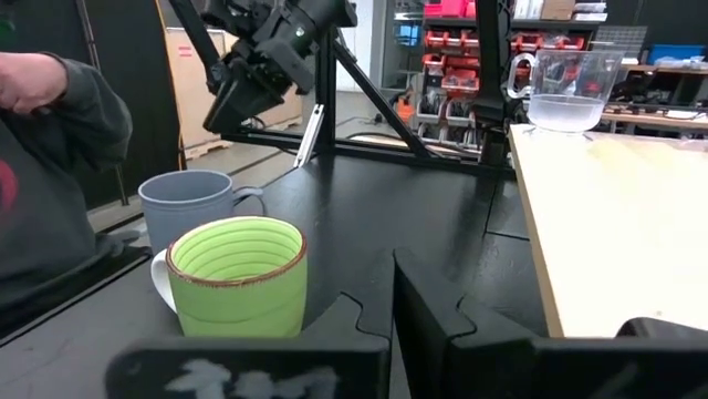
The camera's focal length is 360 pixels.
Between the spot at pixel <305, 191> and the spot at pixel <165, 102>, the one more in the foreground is the spot at pixel <305, 191>.
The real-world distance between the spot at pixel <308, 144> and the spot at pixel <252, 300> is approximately 22 inches.
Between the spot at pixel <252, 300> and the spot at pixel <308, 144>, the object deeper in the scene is the spot at pixel <308, 144>.
